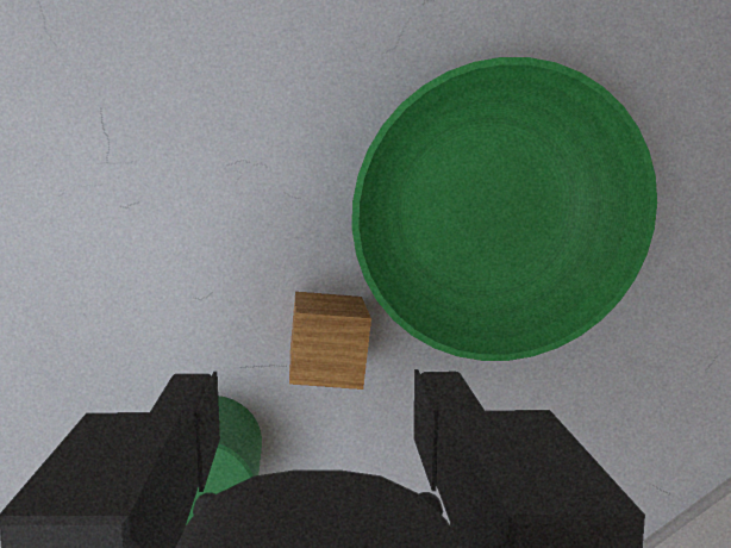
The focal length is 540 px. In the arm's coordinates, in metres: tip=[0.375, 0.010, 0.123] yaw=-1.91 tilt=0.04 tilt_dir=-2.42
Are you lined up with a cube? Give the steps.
Cube: at (329, 341)
Where the gripper would land: (309, 332)
Offset right in the image ≈ 0.009 m
Offset up in the image ≈ -0.004 m
Image right, in the arm's axes = (cos(yaw), sin(yaw)) = (cos(-1.91), sin(-1.91)) = (-0.333, -0.943)
Image up, in the arm's axes = (-sin(yaw), cos(yaw)) = (0.943, -0.333)
Move = offset right * image right + offset up * image up = 0.009 * (-0.333, -0.943) + (-0.004) * (0.943, -0.333) = (-0.007, -0.007) m
New position = tip + move = (0.375, 0.010) + (-0.007, -0.007) = (0.368, 0.003) m
Length of the move = sqrt((-0.007)^2 + (-0.007)^2) = 0.010 m
Lined up (within 0.02 m)? 0.010 < 0.02, so yes
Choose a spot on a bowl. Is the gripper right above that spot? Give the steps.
Bowl: at (504, 209)
Where the gripper would land: (309, 332)
Offset right in the image ≈ 0.092 m
Offset up in the image ≈ 0.047 m
Image right, in the arm's axes = (cos(yaw), sin(yaw)) = (cos(-1.91), sin(-1.91)) = (-0.333, -0.943)
Image up, in the arm's axes = (-sin(yaw), cos(yaw)) = (0.943, -0.333)
Move = offset right * image right + offset up * image up = 0.092 * (-0.333, -0.943) + 0.047 * (0.943, -0.333) = (0.014, -0.102) m
New position = tip + move = (0.375, 0.010) + (0.014, -0.102) = (0.389, -0.092) m
Length of the move = sqrt(0.014^2 + (-0.102)^2) = 0.103 m
Lined up (within 0.02 m)? 0.103 >= 0.02, so no
